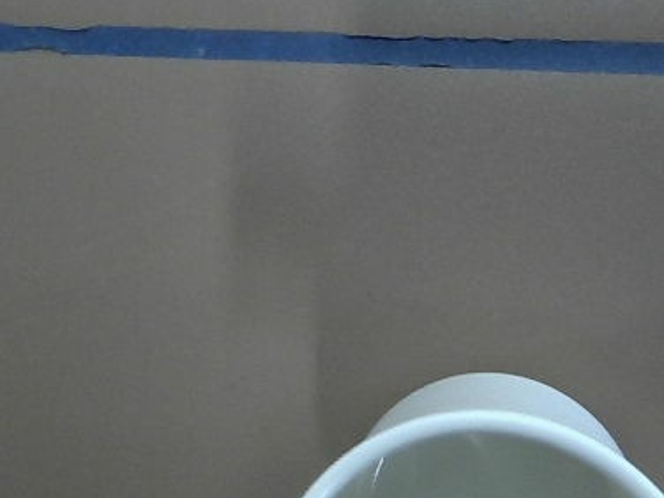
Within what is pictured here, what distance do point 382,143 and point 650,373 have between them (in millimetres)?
108

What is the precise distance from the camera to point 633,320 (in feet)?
0.79

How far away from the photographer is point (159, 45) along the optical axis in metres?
0.27

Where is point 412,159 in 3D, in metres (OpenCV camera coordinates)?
(0.025, -0.028, 0.253)

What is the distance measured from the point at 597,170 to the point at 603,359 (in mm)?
58

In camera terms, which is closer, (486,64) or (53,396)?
(486,64)

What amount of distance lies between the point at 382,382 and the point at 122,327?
86 millimetres

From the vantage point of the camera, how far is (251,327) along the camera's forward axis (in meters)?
0.26

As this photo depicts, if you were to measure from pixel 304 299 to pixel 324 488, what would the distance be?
8.8 centimetres

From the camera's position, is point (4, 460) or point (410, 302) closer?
point (410, 302)

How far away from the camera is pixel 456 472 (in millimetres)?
248

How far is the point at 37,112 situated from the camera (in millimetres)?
277

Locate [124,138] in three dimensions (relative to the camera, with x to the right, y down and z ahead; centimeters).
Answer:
(-6.7, -3.6, 27.2)

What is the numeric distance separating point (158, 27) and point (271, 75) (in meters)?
0.04

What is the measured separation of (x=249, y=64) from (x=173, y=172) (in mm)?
43

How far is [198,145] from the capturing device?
0.27 meters

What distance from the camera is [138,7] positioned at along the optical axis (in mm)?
271

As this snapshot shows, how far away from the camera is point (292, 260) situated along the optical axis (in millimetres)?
261

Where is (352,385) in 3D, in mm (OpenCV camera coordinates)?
(7, 43, 258)

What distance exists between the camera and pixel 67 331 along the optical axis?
0.906ft

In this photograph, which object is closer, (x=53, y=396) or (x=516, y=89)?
(x=516, y=89)
